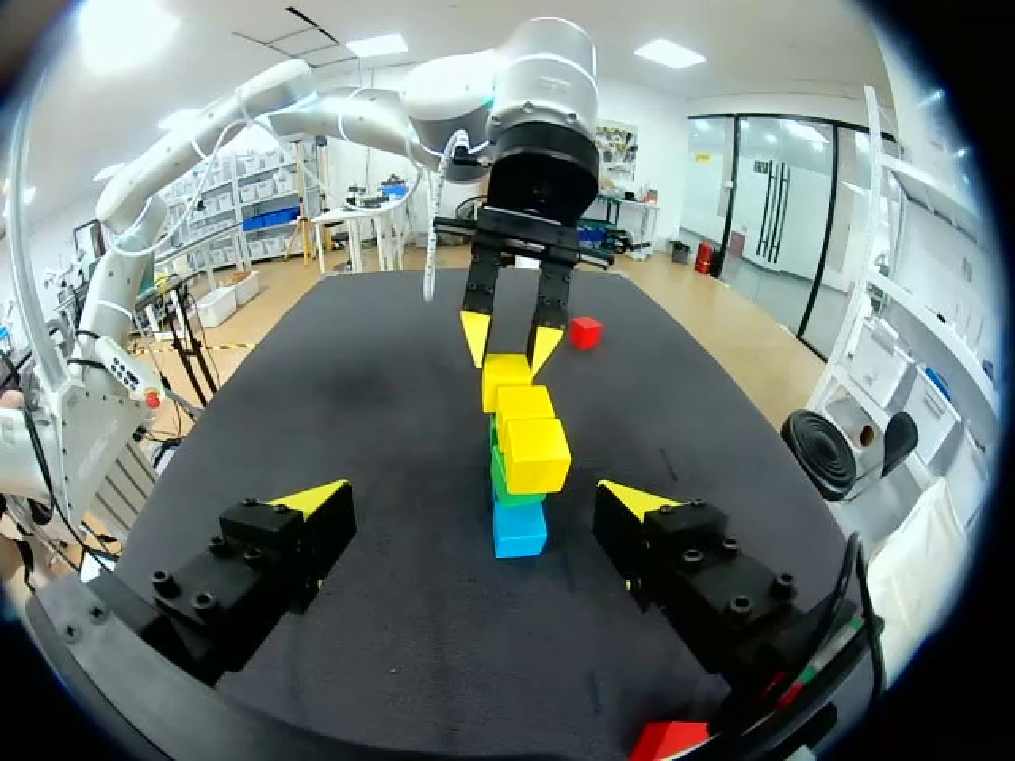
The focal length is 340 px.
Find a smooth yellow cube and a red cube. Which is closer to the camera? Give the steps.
Smooth yellow cube: pixel (519, 403), depth ~ 19.6 cm
Red cube: pixel (587, 332), depth ~ 41.6 cm
Compare the depths: 19.6 < 41.6
Closer: smooth yellow cube
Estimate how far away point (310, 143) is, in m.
2.975
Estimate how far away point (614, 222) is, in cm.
394.9
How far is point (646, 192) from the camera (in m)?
3.934
